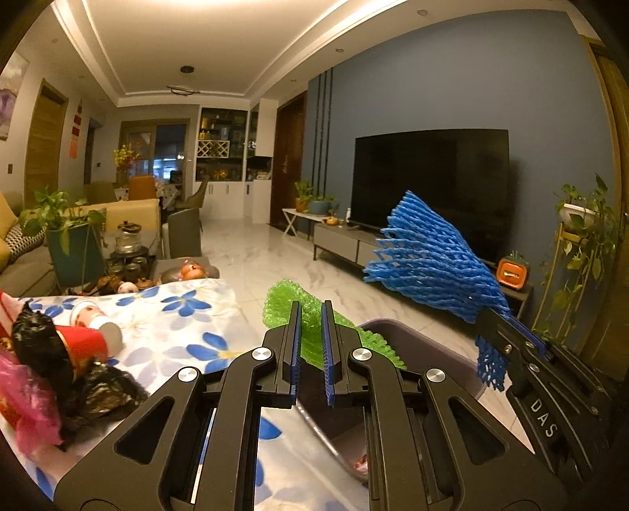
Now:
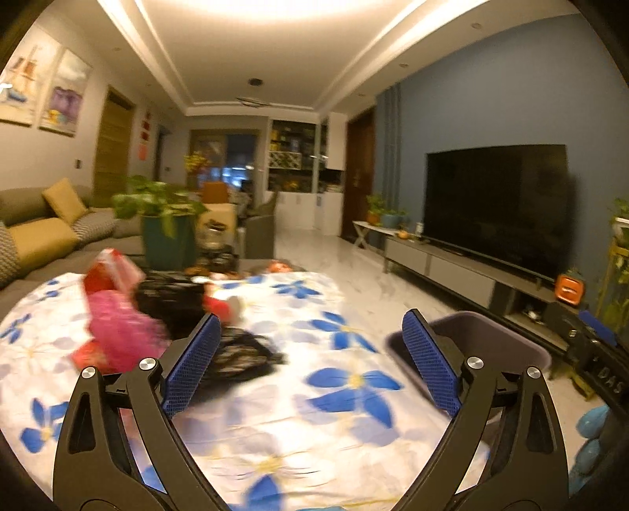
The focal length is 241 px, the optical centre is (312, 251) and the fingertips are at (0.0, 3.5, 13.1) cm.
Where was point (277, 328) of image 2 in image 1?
[152, 358]
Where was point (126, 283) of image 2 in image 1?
[11, 320]
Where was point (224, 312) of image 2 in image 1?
[96, 345]
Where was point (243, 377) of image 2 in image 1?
[114, 417]
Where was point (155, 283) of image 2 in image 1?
[21, 326]
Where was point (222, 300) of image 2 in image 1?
[96, 330]
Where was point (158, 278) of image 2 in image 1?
[24, 320]
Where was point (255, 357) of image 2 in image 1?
[120, 397]
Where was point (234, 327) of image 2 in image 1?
[102, 362]
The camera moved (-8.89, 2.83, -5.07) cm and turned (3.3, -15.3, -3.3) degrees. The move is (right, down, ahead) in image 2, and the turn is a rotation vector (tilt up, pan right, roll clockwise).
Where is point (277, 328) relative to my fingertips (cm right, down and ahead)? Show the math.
In image 1: (152, 358)
Lens distortion: too large to triangulate
Depth by eye ~ 30.3 cm
Right of the camera ~ -4.6 cm
Down from the camera ~ 10.2 cm
Offset = (right, down, depth) - fingertips = (-4.6, 10.2, 30.3) - (0.0, 3.5, 13.1) = (-4.6, 6.7, 17.2) cm
Is that point where the fingertips would close? no
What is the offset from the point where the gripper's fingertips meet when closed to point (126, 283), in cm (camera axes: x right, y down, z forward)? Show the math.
In image 1: (11, 320)
Lens distortion: too large to triangulate
Depth by eye ~ 19.6 cm
Right of the camera ~ -19.6 cm
Down from the camera ~ 3.4 cm
Offset = (right, down, depth) - fingertips = (-19.6, 3.4, 19.6) - (0.0, 3.5, 13.1) = (-19.6, -0.1, 6.5) cm
Is that point where the fingertips would close? no
